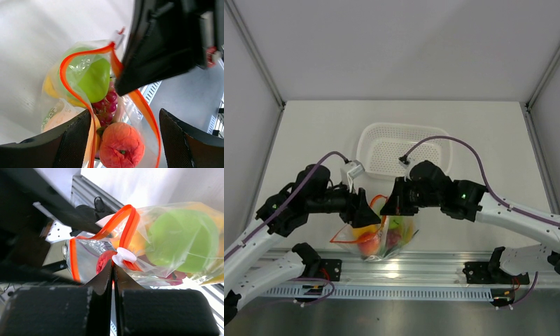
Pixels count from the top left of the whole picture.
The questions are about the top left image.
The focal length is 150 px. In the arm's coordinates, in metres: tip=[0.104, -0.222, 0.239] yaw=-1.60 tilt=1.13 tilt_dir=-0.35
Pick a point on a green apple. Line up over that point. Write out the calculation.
Green apple: at (91, 78)
Spot straight below the gripper: (68, 115)
Error right in the image ≈ -0.010 m (measured parallel to the ground, though from here the point appears right of the landing spot)
Error up in the image ≈ 0.045 m
Image right, in the arm's axes = (cos(yaw), sin(yaw)) = (cos(-1.60), sin(-1.60)) = (-0.029, -1.000)
Image up, in the arm's axes = (-sin(yaw), cos(yaw)) = (1.000, -0.029)
Move = error right · image right + error up · image up = -0.010 · (-0.029, -1.000) + 0.045 · (1.000, -0.029) = (0.045, 0.009) m
Goal = tip + move = (0.104, -0.222) + (0.045, 0.009) = (0.149, -0.213) m
Distance to move = √(0.045² + 0.009²) = 0.046 m
Lined up before the move (within 0.02 m)? 0.046 ≥ 0.02, so no
